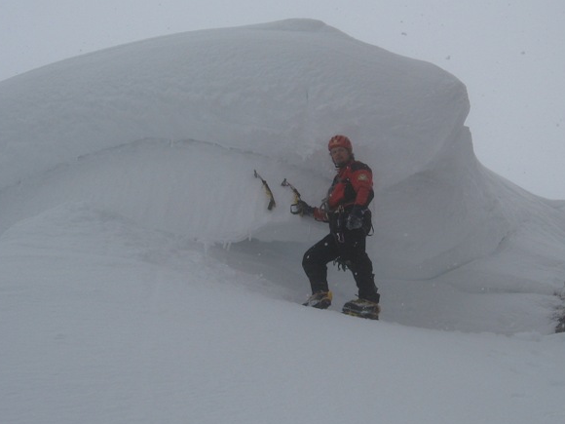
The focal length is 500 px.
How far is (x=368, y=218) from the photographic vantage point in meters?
5.15

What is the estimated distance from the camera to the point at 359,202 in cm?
486

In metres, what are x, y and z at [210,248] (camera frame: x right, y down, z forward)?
(-0.74, 0.38, 5.32)

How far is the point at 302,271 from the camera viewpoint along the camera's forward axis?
19.8 ft

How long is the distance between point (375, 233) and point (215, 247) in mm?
1932

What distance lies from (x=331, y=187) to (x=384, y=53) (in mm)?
2622

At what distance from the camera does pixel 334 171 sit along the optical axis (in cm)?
566

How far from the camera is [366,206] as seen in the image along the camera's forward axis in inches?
193

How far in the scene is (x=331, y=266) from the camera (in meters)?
6.28

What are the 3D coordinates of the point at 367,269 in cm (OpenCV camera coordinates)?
(89, 60, 518)

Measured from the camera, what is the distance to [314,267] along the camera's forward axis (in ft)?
17.2

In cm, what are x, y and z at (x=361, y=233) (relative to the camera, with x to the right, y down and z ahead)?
(83, 22, 515)

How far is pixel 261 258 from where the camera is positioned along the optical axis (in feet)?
19.3

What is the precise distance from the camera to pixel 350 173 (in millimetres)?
5074
